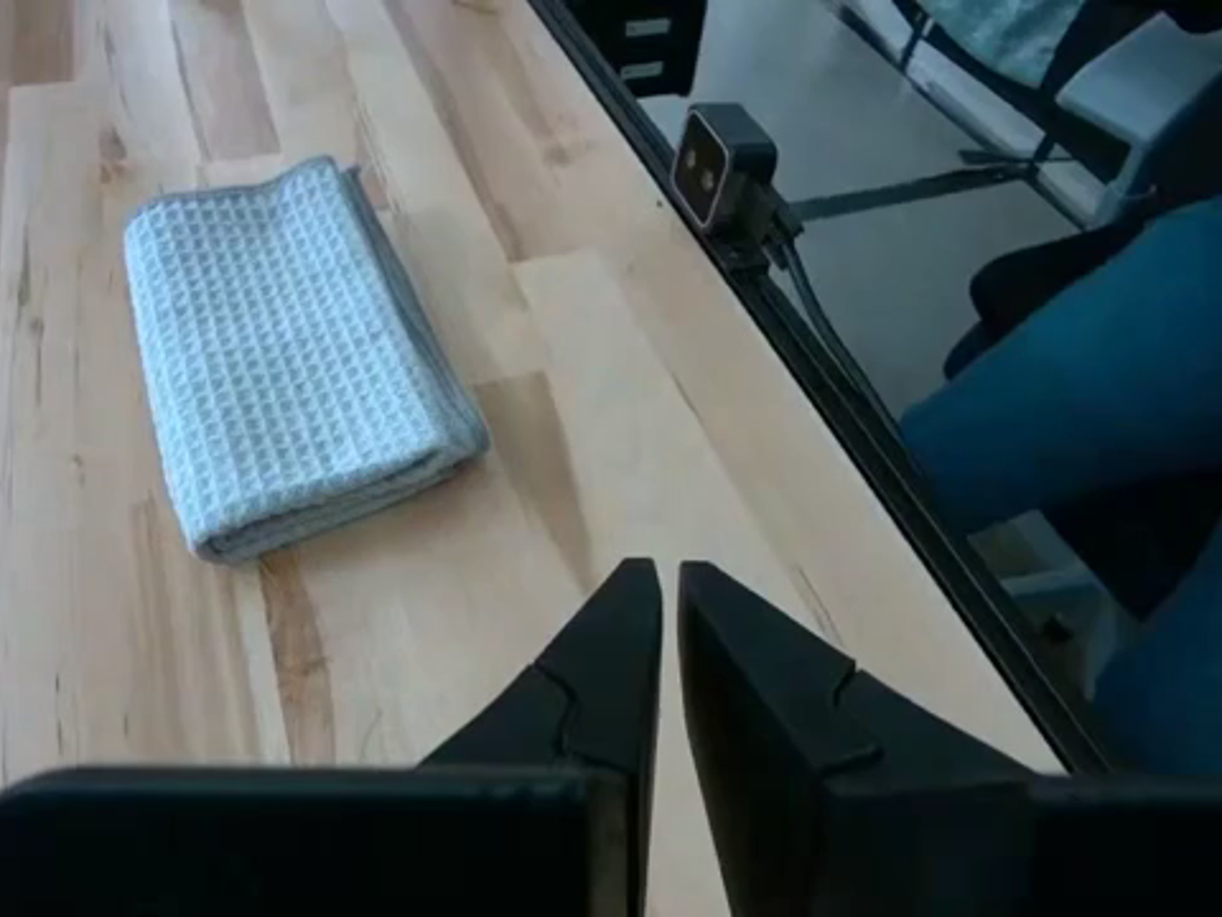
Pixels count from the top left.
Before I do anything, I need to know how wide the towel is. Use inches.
That'd be about 4.4 inches.
